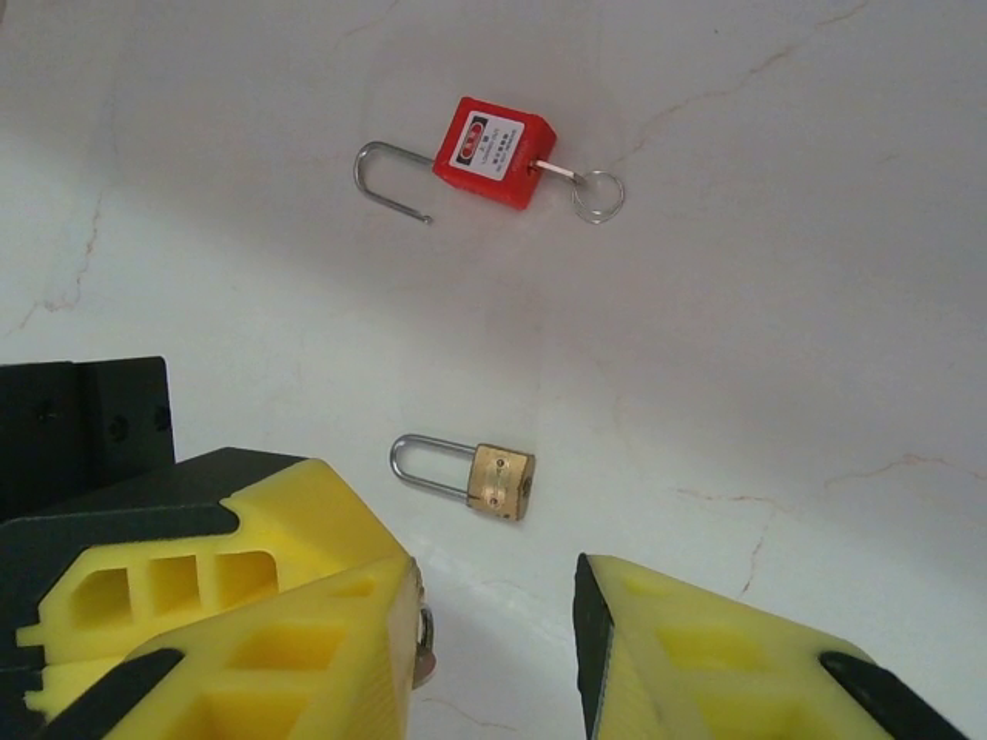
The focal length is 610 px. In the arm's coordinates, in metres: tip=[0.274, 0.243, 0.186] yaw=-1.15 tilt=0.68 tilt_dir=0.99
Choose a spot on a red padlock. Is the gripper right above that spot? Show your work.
Red padlock: pixel (494, 151)
Going straight down, the gripper lands at: (664, 488)
Gap right in the picture ≈ -0.069 m
Gap up in the picture ≈ 0.148 m
Picture right, in the arm's axes = (cos(yaw), sin(yaw)) = (cos(-1.15), sin(-1.15)) = (0.408, -0.913)
Picture up, in the arm's axes = (-sin(yaw), cos(yaw)) = (0.913, 0.408)
Move = gap right · picture right + gap up · picture up = -0.069 · (0.408, -0.913) + 0.148 · (0.913, 0.408) = (0.107, 0.123) m
Target = tip + move = (0.274, 0.243) + (0.107, 0.123) = (0.381, 0.366) m
Distance to move = √(0.107² + 0.123²) = 0.163 m
Lined up (within 0.02 m)? 0.163 ≥ 0.02, so no
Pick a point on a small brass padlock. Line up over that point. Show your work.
Small brass padlock: pixel (497, 480)
Going straight down, the gripper lands at: (664, 488)
Gap right in the picture ≈ -0.070 m
Gap up in the picture ≈ 0.002 m
Picture right, in the arm's axes = (cos(yaw), sin(yaw)) = (cos(-1.15), sin(-1.15)) = (0.408, -0.913)
Picture up, in the arm's axes = (-sin(yaw), cos(yaw)) = (0.913, 0.408)
Move = gap right · picture right + gap up · picture up = -0.070 · (0.408, -0.913) + 0.002 · (0.913, 0.408) = (-0.027, 0.065) m
Target = tip + move = (0.274, 0.243) + (-0.027, 0.065) = (0.247, 0.308) m
Distance to move = √((-0.027)² + 0.065²) = 0.070 m
Lined up before the move (within 0.02 m)? 0.070 ≥ 0.02, so no
